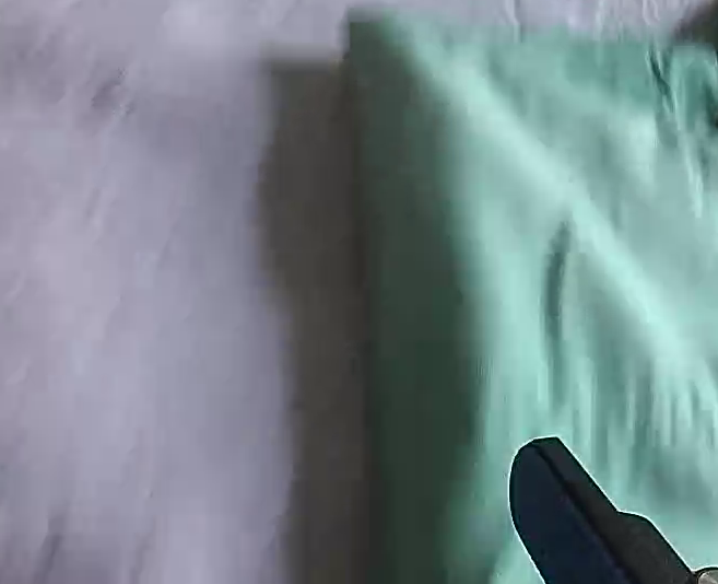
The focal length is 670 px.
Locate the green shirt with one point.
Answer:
[683,311]

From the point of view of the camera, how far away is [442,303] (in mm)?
151

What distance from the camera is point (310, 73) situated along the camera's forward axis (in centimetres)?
17.8

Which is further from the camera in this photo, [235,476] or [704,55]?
[704,55]

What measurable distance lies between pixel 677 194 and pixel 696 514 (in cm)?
10.7

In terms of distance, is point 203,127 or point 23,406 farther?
point 203,127

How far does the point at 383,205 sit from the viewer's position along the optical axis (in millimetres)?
162

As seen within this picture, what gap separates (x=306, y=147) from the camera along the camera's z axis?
17.0 cm

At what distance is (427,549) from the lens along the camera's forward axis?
0.435 feet

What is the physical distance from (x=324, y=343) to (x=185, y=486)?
45 millimetres

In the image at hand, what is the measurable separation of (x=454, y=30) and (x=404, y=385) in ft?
0.375

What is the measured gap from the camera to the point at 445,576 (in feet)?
0.423

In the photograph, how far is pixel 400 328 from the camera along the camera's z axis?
0.153 meters

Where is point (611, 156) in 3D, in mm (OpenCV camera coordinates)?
(85, -42, 209)

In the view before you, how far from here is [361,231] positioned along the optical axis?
16.6cm

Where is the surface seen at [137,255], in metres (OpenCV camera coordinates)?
(-0.049, -0.008, 0.144)

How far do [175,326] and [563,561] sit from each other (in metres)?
0.093

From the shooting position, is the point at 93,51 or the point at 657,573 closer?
the point at 657,573
